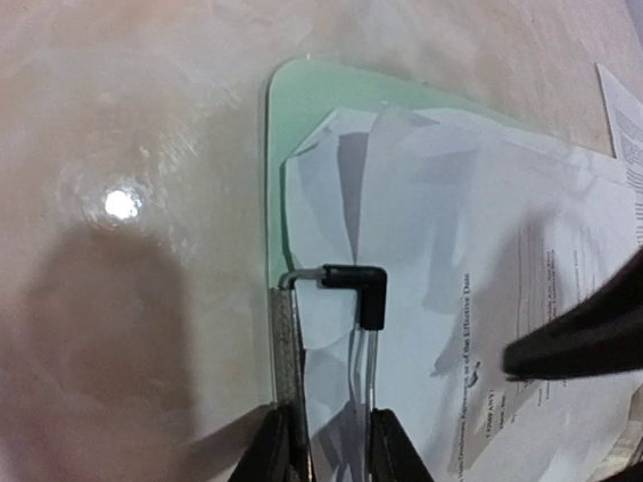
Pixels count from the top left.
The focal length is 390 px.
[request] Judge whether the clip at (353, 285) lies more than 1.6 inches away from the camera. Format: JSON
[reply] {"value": true}
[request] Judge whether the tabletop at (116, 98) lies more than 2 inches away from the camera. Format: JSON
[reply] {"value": true}
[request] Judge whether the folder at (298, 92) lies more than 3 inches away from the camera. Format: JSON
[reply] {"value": true}
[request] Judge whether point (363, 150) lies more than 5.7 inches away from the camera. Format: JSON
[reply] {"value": false}
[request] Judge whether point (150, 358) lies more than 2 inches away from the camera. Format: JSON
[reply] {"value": true}
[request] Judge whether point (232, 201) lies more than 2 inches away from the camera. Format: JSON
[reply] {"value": true}
